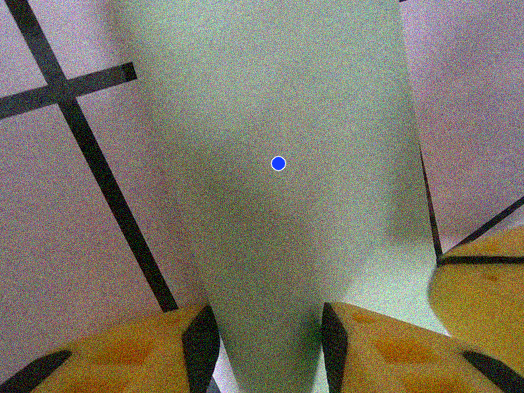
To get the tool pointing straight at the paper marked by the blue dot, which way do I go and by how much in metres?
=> right 0.004 m, up 0.040 m
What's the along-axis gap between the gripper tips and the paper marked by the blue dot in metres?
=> 0.018 m
